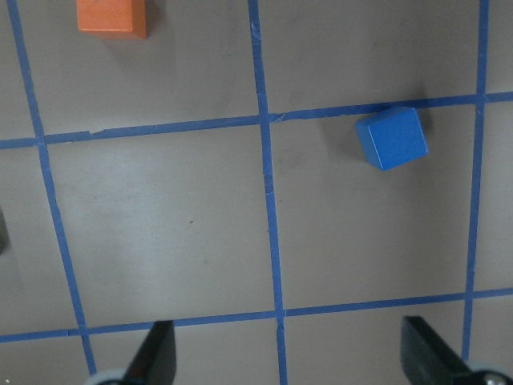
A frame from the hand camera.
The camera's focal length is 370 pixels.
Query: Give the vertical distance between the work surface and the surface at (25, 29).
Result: Approx. 0.0 centimetres
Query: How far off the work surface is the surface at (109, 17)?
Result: Approx. 4.8 centimetres
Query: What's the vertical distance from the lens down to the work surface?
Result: Approx. 41.7 centimetres
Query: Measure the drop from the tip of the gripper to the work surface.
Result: Approx. 27.6 centimetres
